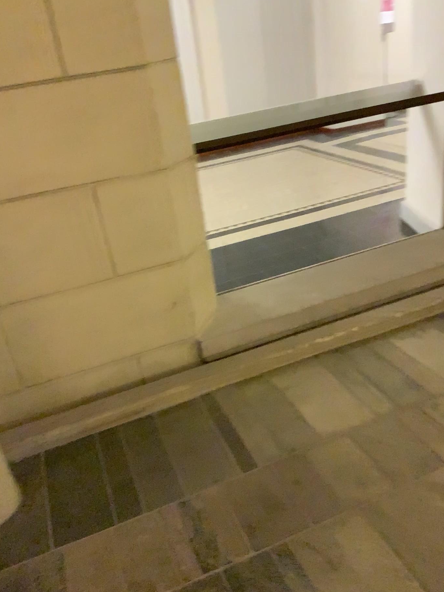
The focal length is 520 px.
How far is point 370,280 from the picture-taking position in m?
2.74

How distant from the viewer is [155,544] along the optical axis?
1.62 m

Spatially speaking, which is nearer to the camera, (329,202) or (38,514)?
(38,514)

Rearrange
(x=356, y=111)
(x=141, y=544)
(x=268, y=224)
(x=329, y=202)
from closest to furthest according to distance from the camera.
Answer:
(x=141, y=544), (x=356, y=111), (x=268, y=224), (x=329, y=202)

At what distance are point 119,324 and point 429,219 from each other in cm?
220

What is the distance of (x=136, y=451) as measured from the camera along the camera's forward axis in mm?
1997

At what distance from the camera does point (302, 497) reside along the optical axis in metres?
1.70

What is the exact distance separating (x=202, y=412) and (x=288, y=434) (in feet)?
1.26

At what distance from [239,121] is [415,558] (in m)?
2.23

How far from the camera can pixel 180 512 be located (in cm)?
171

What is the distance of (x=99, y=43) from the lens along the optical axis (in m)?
1.83

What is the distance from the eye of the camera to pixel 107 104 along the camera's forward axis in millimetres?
1925

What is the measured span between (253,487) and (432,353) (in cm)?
106

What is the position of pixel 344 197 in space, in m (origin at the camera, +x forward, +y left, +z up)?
(4.44, -1.05, 0.85)

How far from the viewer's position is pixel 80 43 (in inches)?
71.2

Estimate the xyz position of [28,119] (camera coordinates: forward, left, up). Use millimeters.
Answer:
(1853, 688, 631)

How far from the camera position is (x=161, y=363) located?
2.44 meters

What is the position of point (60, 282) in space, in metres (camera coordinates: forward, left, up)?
(2.13, 0.66, 0.05)

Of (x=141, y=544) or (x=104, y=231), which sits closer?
(x=141, y=544)

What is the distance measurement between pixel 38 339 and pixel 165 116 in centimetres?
105

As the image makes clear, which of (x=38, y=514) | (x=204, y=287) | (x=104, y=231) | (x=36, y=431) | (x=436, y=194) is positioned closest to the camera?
(x=38, y=514)

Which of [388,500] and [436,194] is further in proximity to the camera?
[436,194]

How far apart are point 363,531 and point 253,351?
1013 mm
